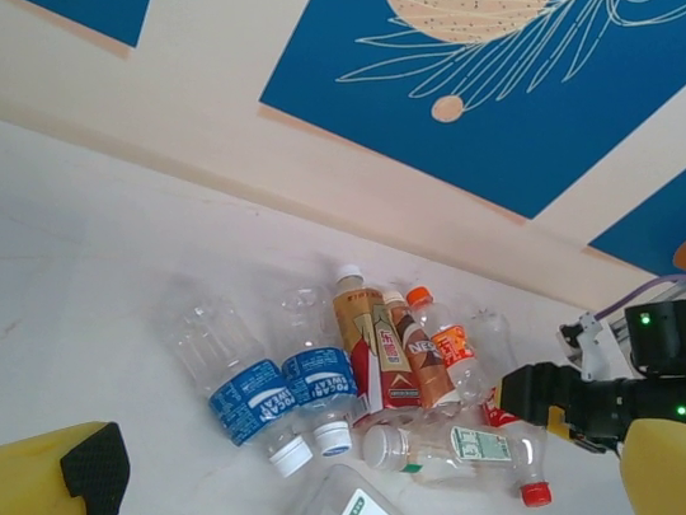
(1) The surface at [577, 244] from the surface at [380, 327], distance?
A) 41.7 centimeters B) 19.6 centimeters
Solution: A) 41.7 centimeters
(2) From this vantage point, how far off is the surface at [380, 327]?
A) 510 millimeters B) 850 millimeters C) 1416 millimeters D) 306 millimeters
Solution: A) 510 millimeters
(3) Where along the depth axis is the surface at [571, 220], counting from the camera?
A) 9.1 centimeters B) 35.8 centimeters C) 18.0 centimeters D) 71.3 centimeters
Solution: D) 71.3 centimeters
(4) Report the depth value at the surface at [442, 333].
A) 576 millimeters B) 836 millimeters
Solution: A) 576 millimeters
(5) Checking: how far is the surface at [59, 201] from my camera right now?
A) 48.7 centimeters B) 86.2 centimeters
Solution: A) 48.7 centimeters
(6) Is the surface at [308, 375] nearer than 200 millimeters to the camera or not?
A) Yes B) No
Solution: B) No
